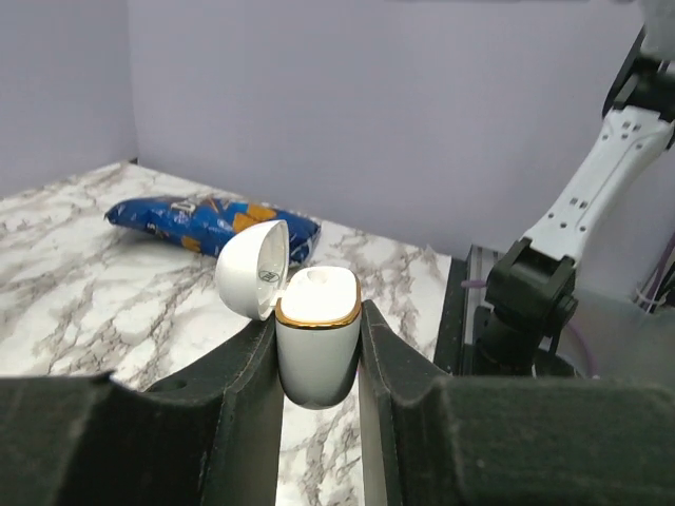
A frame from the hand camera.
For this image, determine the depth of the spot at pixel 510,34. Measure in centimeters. ~60.6 centimeters.
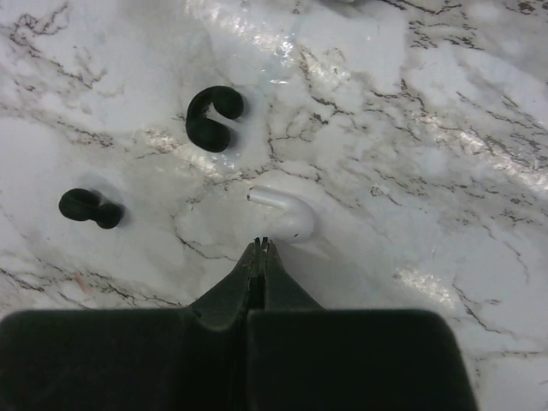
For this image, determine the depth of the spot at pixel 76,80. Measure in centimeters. ~15.4 centimeters.
